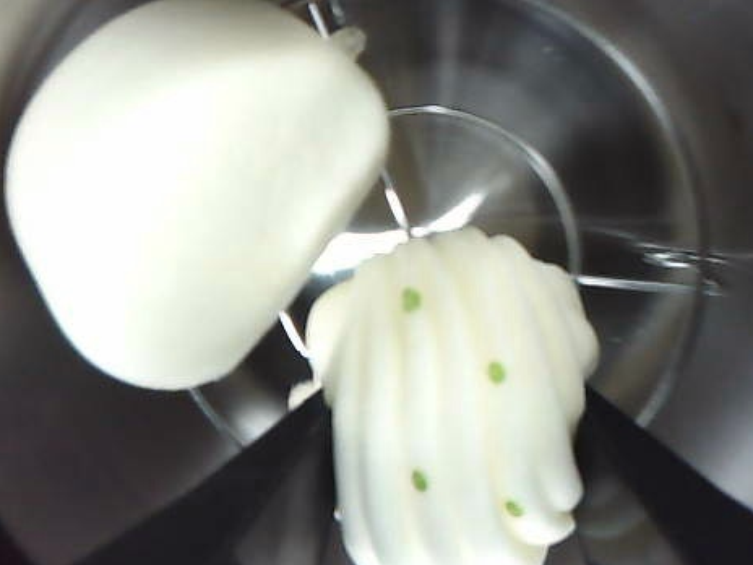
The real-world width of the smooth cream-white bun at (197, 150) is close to 4.8 cm.
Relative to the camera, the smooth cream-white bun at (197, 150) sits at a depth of 10.5 cm.
